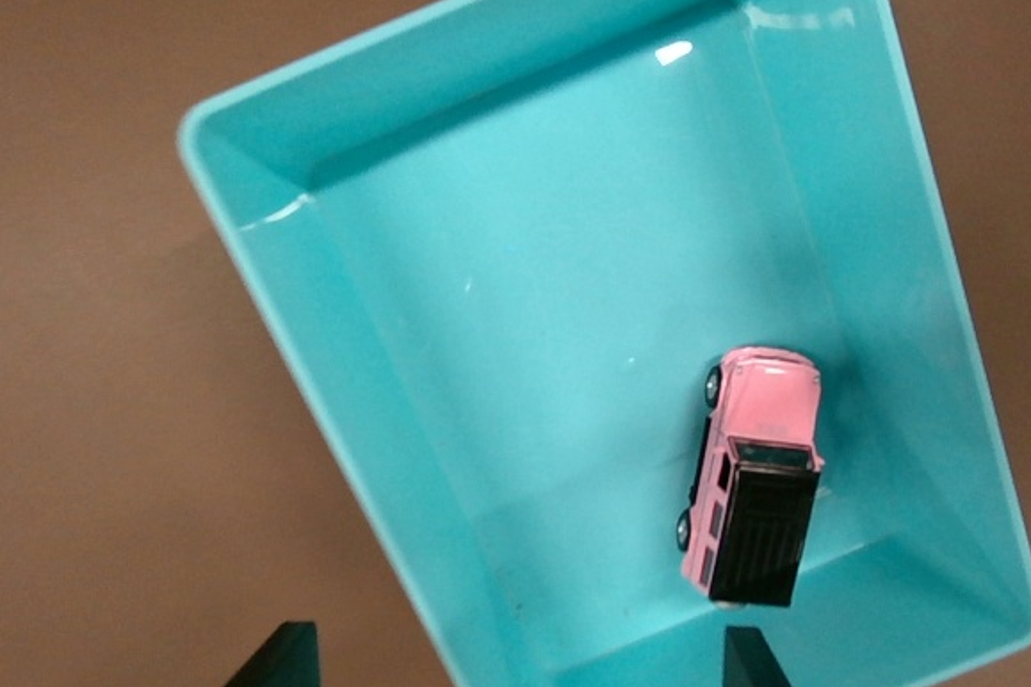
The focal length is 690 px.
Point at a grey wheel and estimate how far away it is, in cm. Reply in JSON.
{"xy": [682, 522], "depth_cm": 32.9}
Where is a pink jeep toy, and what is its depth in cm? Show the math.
Pixel: (741, 529)
Endpoints: (728, 603), (779, 350)
Size in the image = sqrt((779 - 728)^2 + (603 - 350)^2) = 258 px
Real size ≈ 11.0 cm
Distance = focal length * real size / size in the image = 690 * 11.0 / 258 = 29.4 cm
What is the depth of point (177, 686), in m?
0.34
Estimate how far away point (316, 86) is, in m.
0.20
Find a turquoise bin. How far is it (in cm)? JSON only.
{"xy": [508, 210], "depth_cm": 29.9}
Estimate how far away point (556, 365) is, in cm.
31.5
